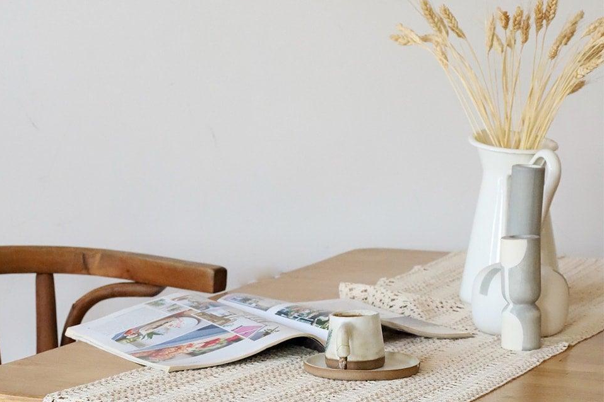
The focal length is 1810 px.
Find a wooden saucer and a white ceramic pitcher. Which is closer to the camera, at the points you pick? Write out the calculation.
Wooden saucer: at (380, 374), depth ≈ 199.5 cm
White ceramic pitcher: at (498, 206), depth ≈ 226.4 cm
Compare the depths: 199.5 < 226.4
Closer to the camera: wooden saucer
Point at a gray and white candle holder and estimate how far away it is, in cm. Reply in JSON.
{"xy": [520, 292], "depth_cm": 208.0}
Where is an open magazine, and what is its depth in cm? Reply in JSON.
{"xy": [224, 329], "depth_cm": 215.8}
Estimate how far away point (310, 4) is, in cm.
279.9
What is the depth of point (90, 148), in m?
2.845
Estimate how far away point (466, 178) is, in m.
2.897
